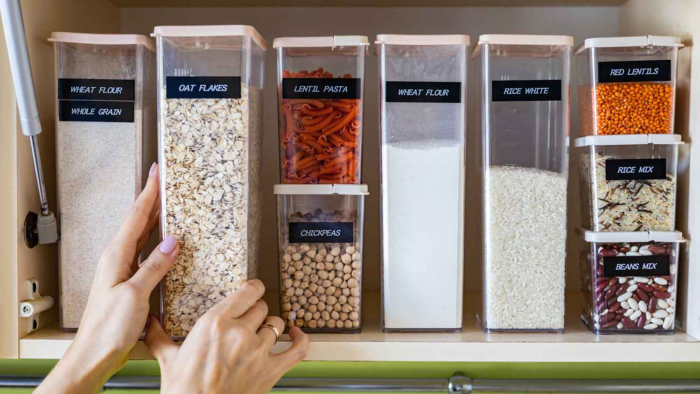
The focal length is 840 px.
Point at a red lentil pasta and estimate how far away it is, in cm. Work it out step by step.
Location: (320, 138)
Edges: (312, 71), (325, 183)
Size in the image = sqrt((325 - 312)^2 + (183 - 71)^2) = 113 px
Actual size ≈ 11.7 cm
Distance from the camera = focal length * actual size / size in the image = 840 * 11.7 / 113 = 87.0 cm
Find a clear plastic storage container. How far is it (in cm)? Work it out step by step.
Location: (210, 162)
Edges: (185, 334), (214, 26)
Size in the image = sqrt((214 - 185)^2 + (334 - 26)^2) = 309 px
Actual size ≈ 30.9 cm
Distance from the camera = focal length * actual size / size in the image = 840 * 30.9 / 309 = 84.0 cm
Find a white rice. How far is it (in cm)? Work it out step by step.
Location: (525, 248)
Edges: (523, 328), (525, 169)
Size in the image = sqrt((525 - 523)^2 + (328 - 169)^2) = 159 px
Actual size ≈ 16.6 cm
Distance from the camera = focal length * actual size / size in the image = 840 * 16.6 / 159 = 87.7 cm
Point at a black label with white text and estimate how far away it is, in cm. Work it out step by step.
Location: (321, 88)
Edges: (282, 88), (361, 87)
Size in the image = sqrt((361 - 282)^2 + (88 - 87)^2) = 79 px
Actual size ≈ 8.2 cm
Distance from the camera = focal length * actual size / size in the image = 840 * 8.2 / 79 = 87.2 cm
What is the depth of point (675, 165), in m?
0.875
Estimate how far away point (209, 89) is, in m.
0.826
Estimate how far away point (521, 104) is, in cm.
86.8
